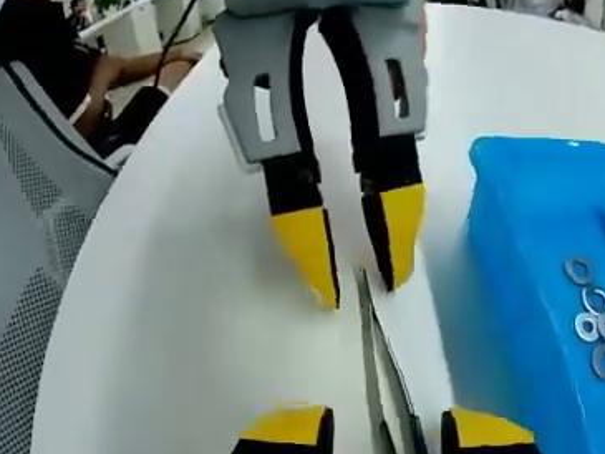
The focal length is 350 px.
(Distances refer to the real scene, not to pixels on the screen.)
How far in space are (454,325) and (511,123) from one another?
0.659ft

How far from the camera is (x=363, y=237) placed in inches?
7.42

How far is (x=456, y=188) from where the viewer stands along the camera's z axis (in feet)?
0.671

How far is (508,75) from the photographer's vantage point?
319mm

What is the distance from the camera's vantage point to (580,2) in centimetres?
123.0

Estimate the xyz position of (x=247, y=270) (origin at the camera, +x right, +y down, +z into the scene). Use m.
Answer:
(-0.030, 0.023, 0.187)

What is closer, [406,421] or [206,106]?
[406,421]

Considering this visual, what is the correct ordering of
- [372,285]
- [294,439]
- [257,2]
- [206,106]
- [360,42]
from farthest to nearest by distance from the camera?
[206,106], [372,285], [360,42], [257,2], [294,439]

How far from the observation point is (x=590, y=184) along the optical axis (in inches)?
6.02

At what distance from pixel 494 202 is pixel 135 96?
88.6 cm

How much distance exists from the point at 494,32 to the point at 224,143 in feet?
1.531

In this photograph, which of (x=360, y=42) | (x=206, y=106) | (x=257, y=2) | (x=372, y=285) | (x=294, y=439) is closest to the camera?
(x=294, y=439)

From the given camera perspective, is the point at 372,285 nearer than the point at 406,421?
No

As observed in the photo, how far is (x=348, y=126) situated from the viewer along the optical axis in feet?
0.886

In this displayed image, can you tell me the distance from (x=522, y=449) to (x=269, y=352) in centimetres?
11.4

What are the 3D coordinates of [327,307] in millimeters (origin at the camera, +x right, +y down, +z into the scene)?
(11, 38, 163)

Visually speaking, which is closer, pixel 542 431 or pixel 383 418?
pixel 542 431

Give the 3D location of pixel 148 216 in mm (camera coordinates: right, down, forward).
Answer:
(-113, -9, 237)

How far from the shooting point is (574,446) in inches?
2.62

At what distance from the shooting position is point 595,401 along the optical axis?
3.83 inches

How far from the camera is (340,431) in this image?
0.402 feet

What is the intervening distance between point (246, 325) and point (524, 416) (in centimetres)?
13.3

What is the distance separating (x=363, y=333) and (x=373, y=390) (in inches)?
1.07
